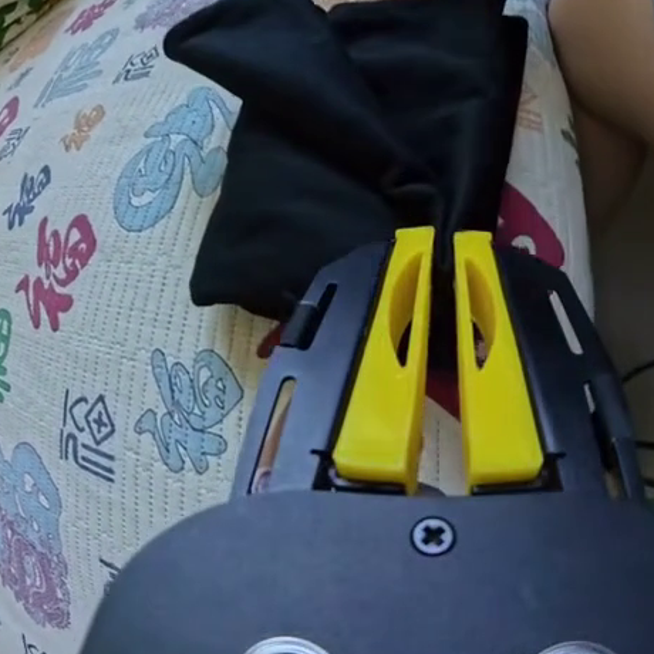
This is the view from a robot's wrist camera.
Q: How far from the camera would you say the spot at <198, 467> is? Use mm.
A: Its depth is about 309 millimetres.
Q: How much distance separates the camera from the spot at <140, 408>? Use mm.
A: Approximately 335 millimetres.
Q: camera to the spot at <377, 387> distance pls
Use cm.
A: Its depth is about 8.0 centimetres.
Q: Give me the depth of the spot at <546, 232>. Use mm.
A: I'd estimate 271 millimetres.
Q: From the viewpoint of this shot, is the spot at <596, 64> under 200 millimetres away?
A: no
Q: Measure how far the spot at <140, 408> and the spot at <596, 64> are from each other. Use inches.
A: They're about 21.2 inches apart.
